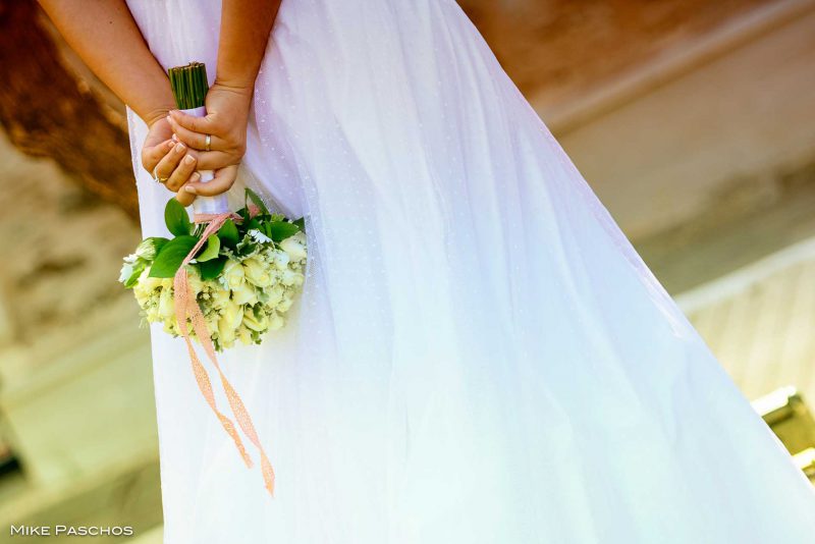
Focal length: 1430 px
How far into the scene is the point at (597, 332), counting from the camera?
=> Around 1.96m.
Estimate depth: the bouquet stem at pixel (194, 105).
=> Around 1.93m.
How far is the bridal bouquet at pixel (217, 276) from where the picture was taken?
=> Around 1.85m.
